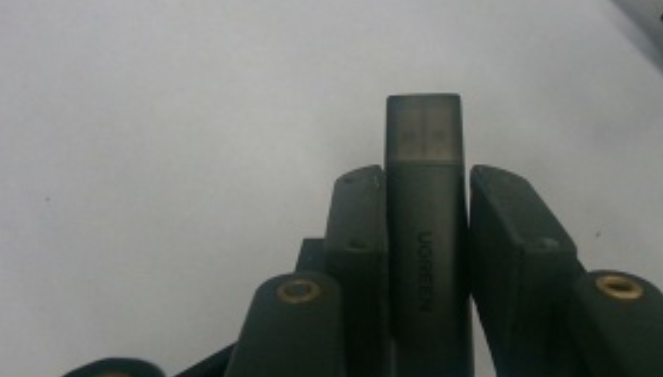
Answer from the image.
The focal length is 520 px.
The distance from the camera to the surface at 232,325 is fourteen centimetres.
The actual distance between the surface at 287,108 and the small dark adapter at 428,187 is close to eight centimetres.
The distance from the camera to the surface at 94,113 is seventeen centimetres.
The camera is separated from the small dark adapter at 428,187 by nine centimetres.
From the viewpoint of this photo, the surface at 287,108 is sixteen centimetres away.
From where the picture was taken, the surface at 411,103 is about ten centimetres away.
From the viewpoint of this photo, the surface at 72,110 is seventeen centimetres away.
